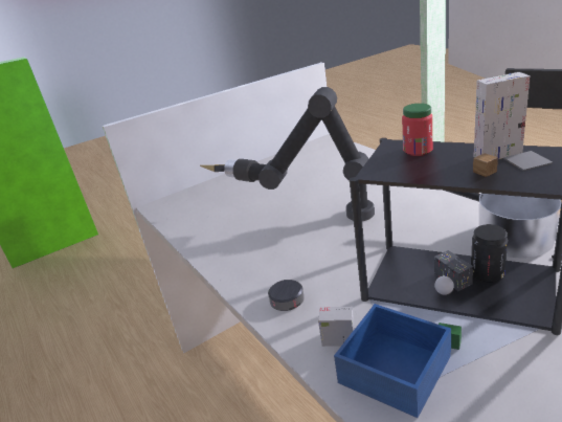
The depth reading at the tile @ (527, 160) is ninety-four centimetres.
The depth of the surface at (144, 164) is one hundred seventy-five centimetres.
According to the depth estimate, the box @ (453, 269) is one hundred nine centimetres from the camera.
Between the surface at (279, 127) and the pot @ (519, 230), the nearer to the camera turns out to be the pot @ (519, 230).
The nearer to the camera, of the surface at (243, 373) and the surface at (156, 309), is the surface at (243, 373).
